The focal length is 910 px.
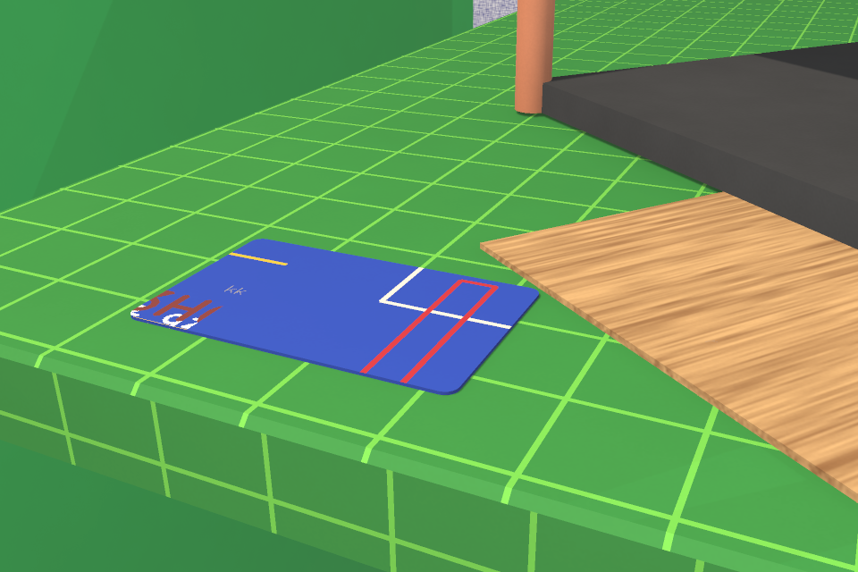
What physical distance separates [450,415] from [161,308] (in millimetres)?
83

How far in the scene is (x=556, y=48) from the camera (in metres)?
0.521

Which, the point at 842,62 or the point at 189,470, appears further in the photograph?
the point at 842,62

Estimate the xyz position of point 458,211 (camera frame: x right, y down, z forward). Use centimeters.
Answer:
(0.9, -2.3, 28.1)

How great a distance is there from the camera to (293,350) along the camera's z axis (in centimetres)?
20.0

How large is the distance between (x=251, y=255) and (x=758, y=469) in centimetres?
14.5

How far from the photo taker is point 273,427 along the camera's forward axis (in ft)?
0.576

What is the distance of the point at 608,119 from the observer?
33.9 centimetres

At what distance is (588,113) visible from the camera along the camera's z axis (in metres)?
0.350

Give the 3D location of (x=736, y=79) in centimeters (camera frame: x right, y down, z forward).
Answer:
(12.8, -8.6, 37.9)

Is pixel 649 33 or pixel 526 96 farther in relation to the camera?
pixel 649 33

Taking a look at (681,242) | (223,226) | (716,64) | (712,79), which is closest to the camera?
(681,242)

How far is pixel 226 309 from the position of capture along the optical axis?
0.219 m

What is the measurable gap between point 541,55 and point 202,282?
0.647 ft

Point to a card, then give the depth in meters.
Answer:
(346, 313), 0.216 meters

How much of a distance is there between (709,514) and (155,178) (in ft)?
0.750

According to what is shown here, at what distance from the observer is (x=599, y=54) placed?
503 mm

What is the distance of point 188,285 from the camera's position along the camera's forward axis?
0.231 meters
